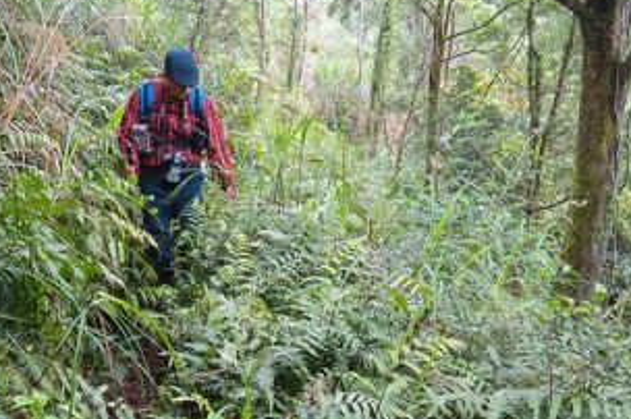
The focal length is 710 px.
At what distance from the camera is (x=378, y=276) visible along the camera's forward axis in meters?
3.79

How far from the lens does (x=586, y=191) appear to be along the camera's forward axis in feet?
20.5

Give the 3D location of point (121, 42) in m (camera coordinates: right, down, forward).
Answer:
(-1.57, -1.35, 5.60)

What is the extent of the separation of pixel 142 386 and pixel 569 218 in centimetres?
434

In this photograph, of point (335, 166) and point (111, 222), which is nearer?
point (111, 222)

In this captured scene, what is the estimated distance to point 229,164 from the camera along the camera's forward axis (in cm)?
451

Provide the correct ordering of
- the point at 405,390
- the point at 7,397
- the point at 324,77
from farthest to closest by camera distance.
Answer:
the point at 324,77 → the point at 405,390 → the point at 7,397

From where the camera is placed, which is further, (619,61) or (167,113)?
(619,61)

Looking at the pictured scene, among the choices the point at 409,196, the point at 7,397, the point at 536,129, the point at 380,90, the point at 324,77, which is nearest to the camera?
the point at 7,397

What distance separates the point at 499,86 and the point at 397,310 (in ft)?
32.8

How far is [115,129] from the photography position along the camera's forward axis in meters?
4.06

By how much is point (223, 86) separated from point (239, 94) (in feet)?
1.15

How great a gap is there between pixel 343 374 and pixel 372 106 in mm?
8339

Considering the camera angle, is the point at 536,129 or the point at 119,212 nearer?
the point at 119,212

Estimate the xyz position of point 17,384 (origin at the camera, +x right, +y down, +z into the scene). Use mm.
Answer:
(-945, 560, 2150)

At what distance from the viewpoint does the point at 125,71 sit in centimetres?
525

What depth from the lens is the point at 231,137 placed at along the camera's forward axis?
243 inches

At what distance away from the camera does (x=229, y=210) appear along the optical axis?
4797 millimetres

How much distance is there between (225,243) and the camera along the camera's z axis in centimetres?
433

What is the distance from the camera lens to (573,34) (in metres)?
10.1

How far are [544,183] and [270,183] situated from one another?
20.1ft

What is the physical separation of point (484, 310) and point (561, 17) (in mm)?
8331

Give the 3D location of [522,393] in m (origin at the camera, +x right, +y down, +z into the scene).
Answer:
(0.71, 0.65, 2.67)
